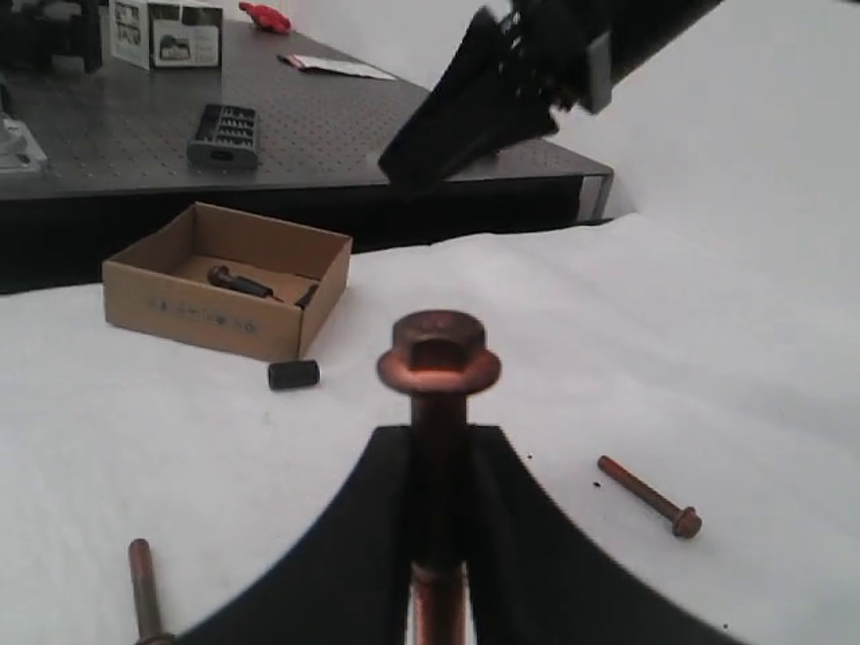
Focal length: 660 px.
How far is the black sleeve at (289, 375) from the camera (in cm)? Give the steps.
Real size ≈ 3.6 cm
Opposite edges: (267, 378), (320, 372)
Size in the image = √((320 − 267)² + (378 − 372)²) = 53 px
Depth = focal length × real size ÷ size in the image = 660 × 3.6 ÷ 53 = 44.8 cm
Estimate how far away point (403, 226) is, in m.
0.749
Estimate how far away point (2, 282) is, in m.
0.530
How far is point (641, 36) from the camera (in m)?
0.217
